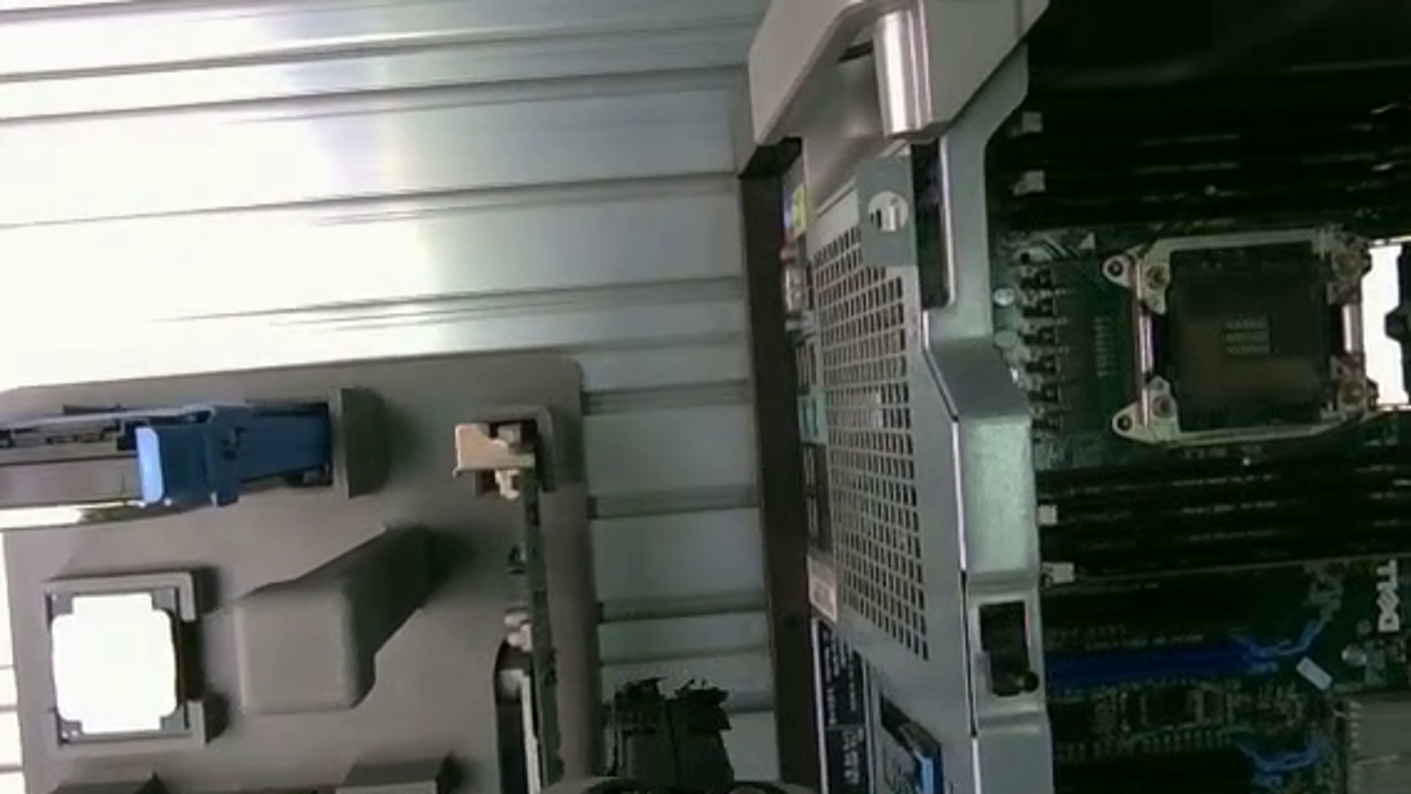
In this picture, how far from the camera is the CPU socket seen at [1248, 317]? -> The CPU socket seen at [1248, 317] sits about 13.8 inches away.
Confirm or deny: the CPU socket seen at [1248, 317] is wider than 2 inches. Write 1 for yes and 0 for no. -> 1
